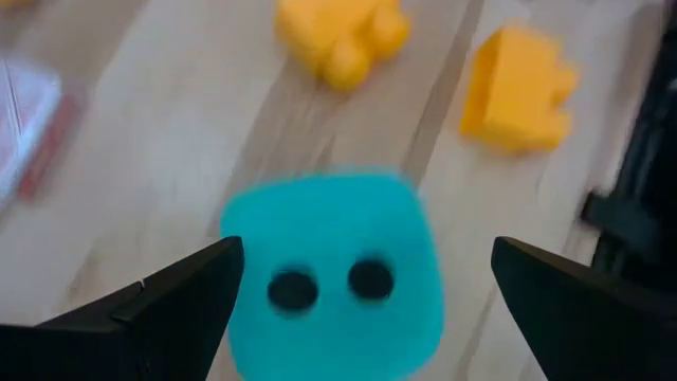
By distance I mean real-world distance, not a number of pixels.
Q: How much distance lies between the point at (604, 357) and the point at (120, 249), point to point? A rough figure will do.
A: About 21 cm
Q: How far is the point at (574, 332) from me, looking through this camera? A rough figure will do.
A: About 7 cm
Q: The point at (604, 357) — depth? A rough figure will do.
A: About 7 cm
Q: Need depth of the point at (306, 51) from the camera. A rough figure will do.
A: About 18 cm
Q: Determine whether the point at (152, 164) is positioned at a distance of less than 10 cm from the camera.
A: No
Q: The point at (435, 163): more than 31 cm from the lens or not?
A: No
